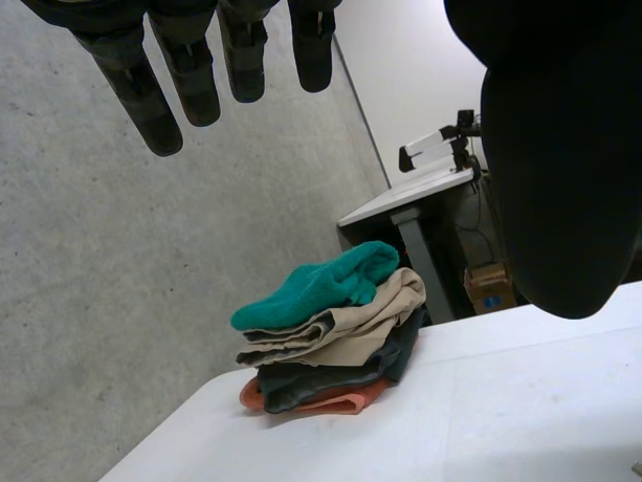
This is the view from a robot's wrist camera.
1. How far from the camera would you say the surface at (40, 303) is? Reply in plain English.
The depth of the surface at (40, 303) is 0.637 meters.
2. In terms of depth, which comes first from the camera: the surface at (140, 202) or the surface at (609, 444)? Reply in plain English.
Of the two, the surface at (140, 202) and the surface at (609, 444), the one nearest the camera is the surface at (609, 444).
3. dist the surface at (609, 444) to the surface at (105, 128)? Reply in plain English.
The distance from the surface at (609, 444) to the surface at (105, 128) is 0.943 meters.
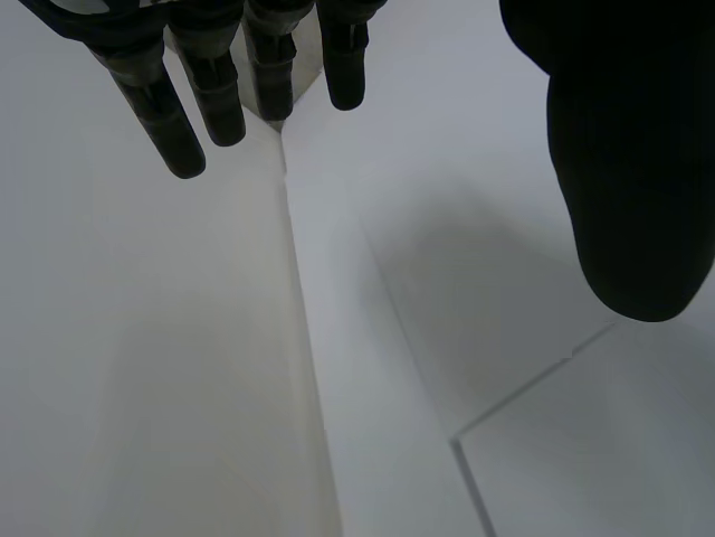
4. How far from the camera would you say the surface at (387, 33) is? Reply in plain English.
The depth of the surface at (387, 33) is 0.495 meters.
